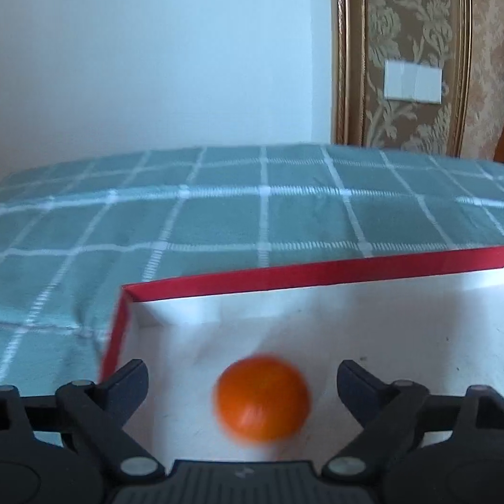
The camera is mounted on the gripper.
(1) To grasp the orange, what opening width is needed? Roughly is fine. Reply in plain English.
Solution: About 44mm.
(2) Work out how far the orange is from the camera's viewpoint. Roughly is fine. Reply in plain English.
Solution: Close to 147mm.
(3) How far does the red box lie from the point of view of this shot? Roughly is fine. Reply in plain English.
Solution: Close to 223mm.
